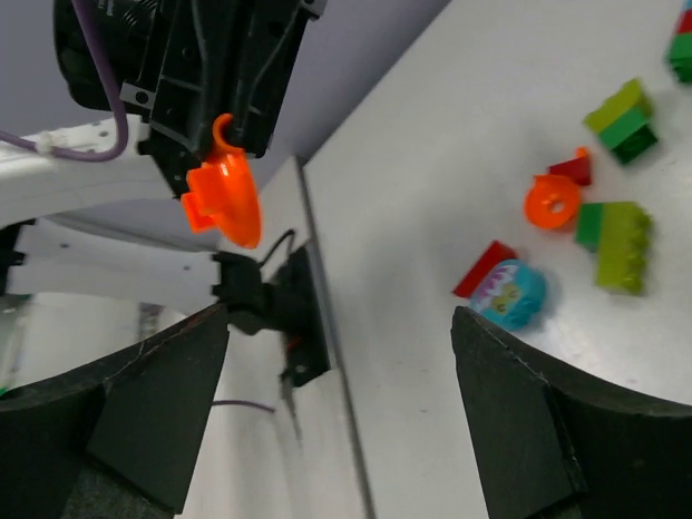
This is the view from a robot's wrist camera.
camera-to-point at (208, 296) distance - 51 cm
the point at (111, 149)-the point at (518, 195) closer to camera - the point at (111, 149)
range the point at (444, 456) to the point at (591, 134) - 32 cm
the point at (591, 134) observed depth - 37 cm
